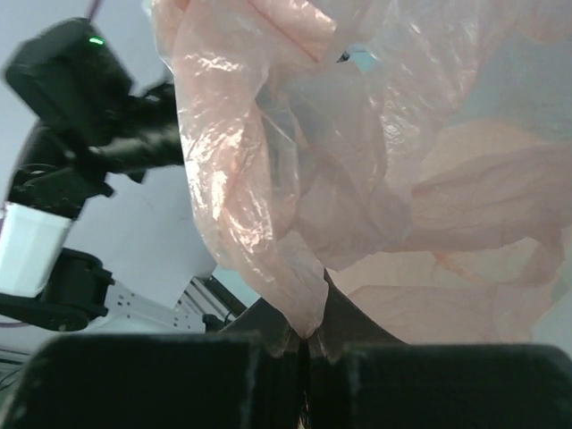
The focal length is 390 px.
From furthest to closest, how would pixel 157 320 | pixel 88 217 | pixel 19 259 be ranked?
pixel 88 217 > pixel 157 320 > pixel 19 259

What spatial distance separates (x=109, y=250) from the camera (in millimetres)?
889

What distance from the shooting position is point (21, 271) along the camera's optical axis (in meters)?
0.436

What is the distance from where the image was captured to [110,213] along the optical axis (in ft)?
2.840

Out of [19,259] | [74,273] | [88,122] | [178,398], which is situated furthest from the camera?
[74,273]

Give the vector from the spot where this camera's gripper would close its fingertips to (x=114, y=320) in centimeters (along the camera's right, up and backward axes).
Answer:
(-24.9, -13.3, -40.9)

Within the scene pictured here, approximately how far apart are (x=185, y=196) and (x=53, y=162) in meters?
0.631

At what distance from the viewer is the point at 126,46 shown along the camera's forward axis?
78.0 centimetres

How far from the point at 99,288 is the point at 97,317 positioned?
39 millimetres

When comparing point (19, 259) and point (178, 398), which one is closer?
point (178, 398)

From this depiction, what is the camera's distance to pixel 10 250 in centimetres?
41.4

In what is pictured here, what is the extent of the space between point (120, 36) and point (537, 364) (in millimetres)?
890

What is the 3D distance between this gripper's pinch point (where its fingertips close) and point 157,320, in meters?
0.536

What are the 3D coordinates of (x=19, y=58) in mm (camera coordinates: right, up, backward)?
(-181, 106, -271)

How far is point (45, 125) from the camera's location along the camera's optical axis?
1.018ft

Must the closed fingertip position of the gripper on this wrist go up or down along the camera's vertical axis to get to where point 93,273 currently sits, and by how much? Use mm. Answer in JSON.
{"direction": "down", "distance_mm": 63}

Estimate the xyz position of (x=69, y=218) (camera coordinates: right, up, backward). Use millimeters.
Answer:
(-207, -4, -381)

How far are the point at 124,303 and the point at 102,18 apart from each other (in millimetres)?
538

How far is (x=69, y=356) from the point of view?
0.033 m

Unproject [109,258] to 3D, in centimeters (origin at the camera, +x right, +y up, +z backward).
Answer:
(-39.8, -10.0, -89.5)

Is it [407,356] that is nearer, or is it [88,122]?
[407,356]

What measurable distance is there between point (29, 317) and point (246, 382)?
55.6 cm

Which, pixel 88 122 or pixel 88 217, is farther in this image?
pixel 88 217

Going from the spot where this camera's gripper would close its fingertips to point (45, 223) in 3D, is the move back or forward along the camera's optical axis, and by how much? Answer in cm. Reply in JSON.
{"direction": "forward", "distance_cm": 23.5}

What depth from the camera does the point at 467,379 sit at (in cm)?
3.0

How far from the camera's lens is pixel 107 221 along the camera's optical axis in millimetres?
867

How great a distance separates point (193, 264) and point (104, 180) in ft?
2.297
